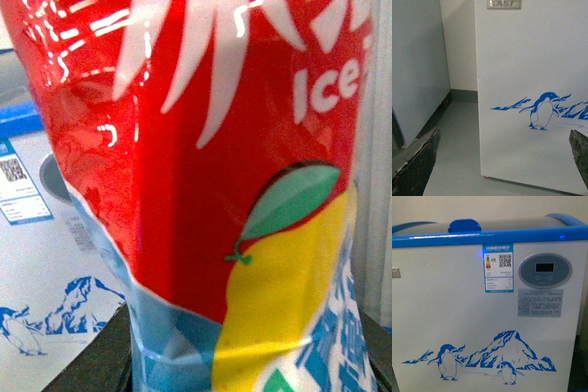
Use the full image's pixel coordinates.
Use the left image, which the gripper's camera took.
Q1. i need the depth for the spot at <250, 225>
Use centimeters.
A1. 6.0

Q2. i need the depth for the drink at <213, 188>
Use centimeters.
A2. 5.8

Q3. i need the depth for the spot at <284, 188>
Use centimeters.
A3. 6.0

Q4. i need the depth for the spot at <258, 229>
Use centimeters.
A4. 6.0

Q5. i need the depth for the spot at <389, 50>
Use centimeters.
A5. 46.9

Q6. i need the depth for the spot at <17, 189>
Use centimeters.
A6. 33.0

